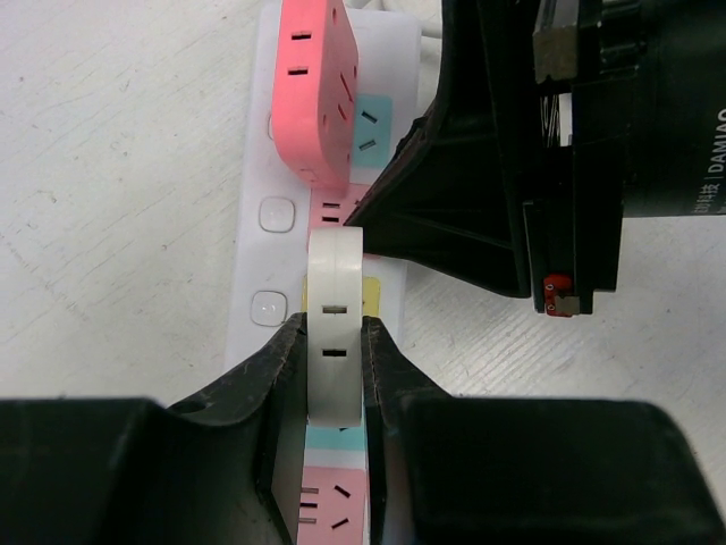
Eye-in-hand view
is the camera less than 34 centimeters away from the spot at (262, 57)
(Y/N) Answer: Y
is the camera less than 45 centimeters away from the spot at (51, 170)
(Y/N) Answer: Y
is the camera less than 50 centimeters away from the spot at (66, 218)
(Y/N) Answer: Y
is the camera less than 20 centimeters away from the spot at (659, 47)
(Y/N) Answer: Y
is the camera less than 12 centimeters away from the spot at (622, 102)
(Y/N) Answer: Y
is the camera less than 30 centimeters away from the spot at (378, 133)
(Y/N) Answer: Y
